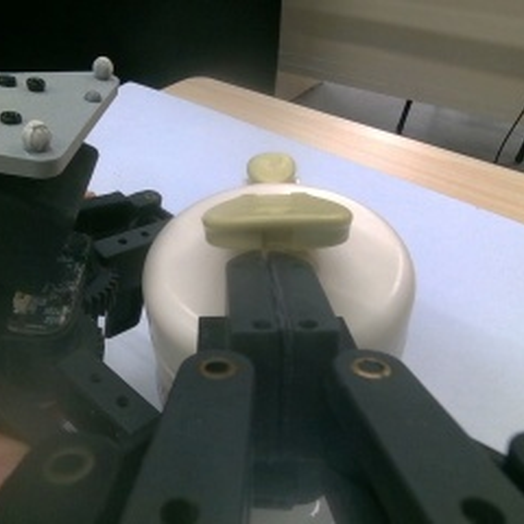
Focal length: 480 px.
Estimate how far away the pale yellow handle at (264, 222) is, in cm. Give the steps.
Real size ≈ 3.1 cm
Edge pixels: (204, 222), (350, 222)
Apparent size = 350 - 204 = 146 px
Depth = focal length * real size / apparent size = 480 * 3.1 / 146 = 10.2 cm
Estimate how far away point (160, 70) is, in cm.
95.8
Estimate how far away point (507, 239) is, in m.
0.300
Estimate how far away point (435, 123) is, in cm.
173.2
